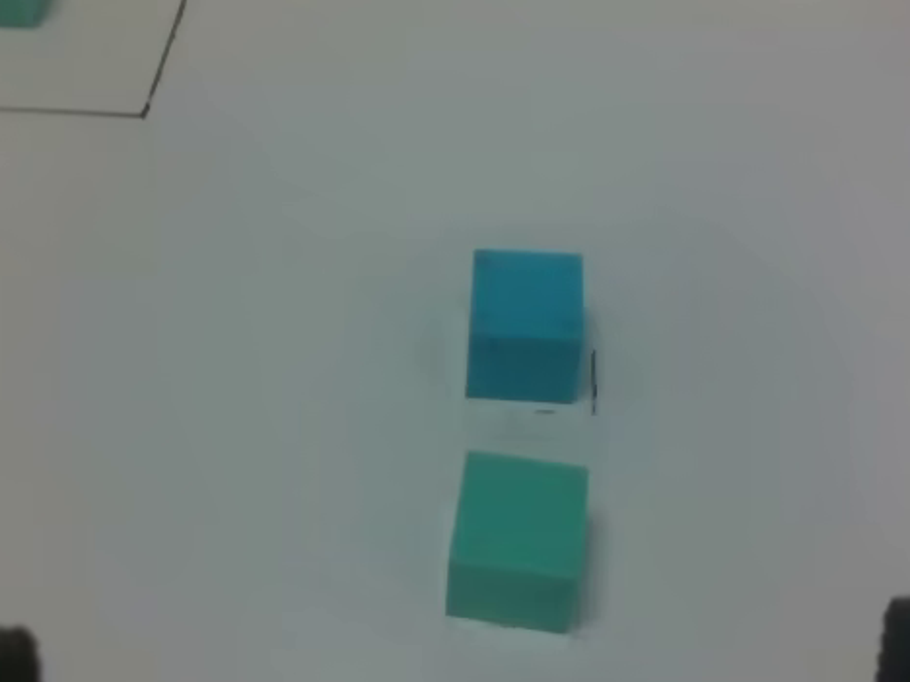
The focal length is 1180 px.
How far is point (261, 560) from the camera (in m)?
0.397
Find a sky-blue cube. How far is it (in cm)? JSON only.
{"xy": [525, 321], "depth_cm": 41.8}
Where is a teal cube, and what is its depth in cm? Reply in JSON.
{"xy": [520, 541], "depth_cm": 36.5}
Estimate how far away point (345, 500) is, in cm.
41.2
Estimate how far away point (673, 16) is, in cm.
59.0
